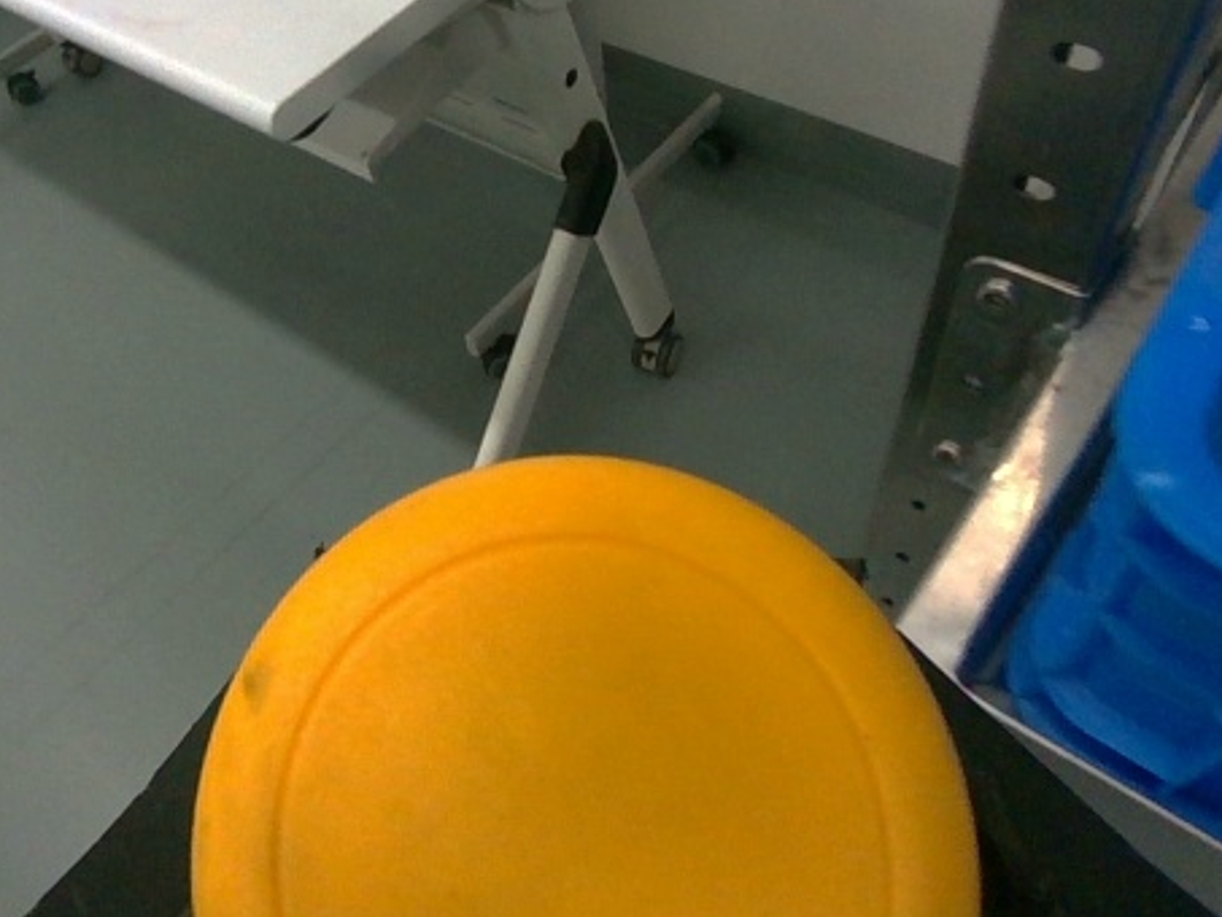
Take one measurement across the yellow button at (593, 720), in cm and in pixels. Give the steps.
True size ≈ 4.3 cm
Edge pixels: (217, 720), (942, 720)
Size in the image = 942 - 217 = 725 px
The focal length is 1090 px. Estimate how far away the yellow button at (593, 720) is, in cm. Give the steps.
Distance from the camera = focal length · true size / size in the image = 1090 · 4.3 / 725 = 6.5 cm
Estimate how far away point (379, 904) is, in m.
0.06
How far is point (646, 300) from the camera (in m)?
1.23
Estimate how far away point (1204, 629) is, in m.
0.23
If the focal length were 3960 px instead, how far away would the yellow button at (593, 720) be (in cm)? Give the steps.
Distance from the camera = focal length · true size / size in the image = 3960 · 4.3 / 725 = 23.5 cm
